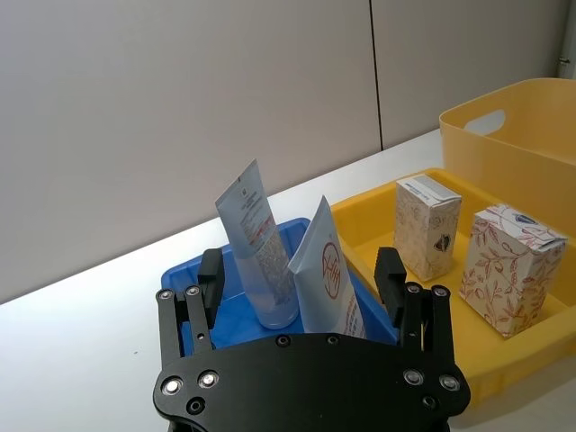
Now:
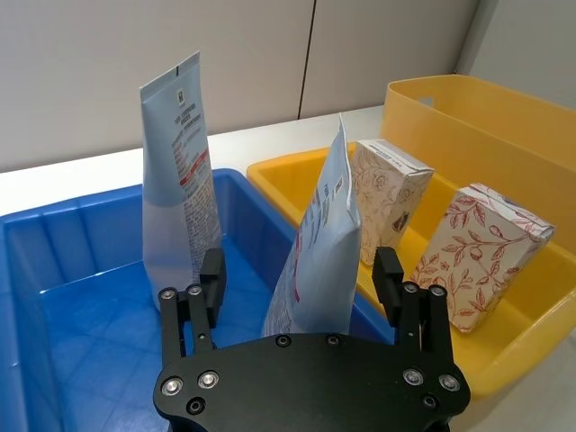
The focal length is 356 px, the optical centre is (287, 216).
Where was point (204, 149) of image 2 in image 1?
[268, 216]
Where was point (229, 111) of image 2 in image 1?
[317, 159]
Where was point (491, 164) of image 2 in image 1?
[536, 176]
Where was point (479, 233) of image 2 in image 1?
[496, 249]
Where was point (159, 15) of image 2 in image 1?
[249, 110]
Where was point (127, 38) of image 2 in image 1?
[230, 132]
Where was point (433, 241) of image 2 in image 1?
[469, 258]
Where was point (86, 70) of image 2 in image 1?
[208, 160]
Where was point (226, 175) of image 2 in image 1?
[299, 223]
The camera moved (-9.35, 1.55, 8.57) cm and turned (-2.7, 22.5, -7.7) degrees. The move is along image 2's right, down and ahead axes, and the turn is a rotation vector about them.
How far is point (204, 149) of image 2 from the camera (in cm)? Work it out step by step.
Same point in image 1: (268, 216)
Lens distortion: small
Corrected for the turn = (268, 216) rotated by (2.7, -22.5, 7.7) degrees = (119, 185)
Parallax in x = 119 - 204 = -85 px
Pixels from centre = 119 - 287 = -168 px
Depth = (focal length · move right - pixels from centre · move ahead) / parallax = (356 · (-9.35) - (-168) · 8.57) / (-85) = (-3328.6 - (-1439.76)) / (-85) = -1888.84 / (-85) = 22.2 cm
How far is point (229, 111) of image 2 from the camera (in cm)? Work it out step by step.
Same point in image 1: (317, 159)
Lens distortion: small
Corrected for the turn = (317, 159) rotated by (2.7, -22.5, 7.7) degrees = (183, 134)
Parallax in x = 183 - 229 = -46 px
Pixels from centre = 183 - 287 = -104 px
Depth = (focal length · move right - pixels from centre · move ahead) / parallax = (356 · (-9.35) - (-104) · 8.57) / (-46) = (-3328.6 - (-891.28)) / (-46) = -2437.32 / (-46) = 53.0 cm
